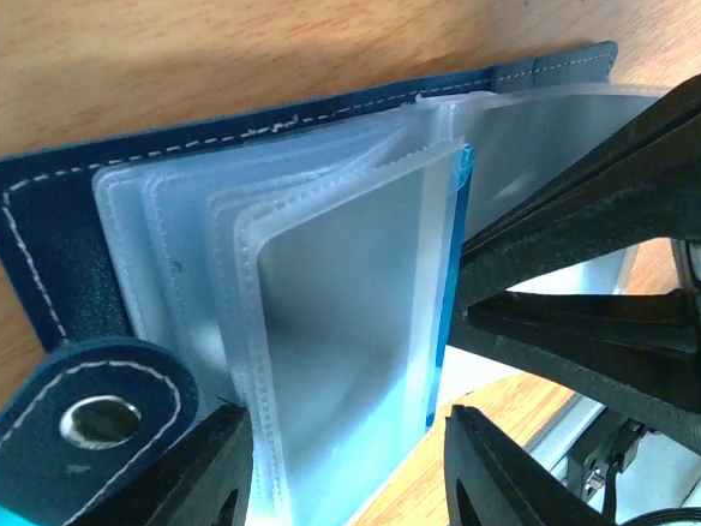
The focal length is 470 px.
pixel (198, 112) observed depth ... 3.1 in
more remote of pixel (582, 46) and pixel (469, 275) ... Pixel (582, 46)
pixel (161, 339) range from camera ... 3.2 in
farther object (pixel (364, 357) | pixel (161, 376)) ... Pixel (364, 357)
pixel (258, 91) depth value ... 3.3 in
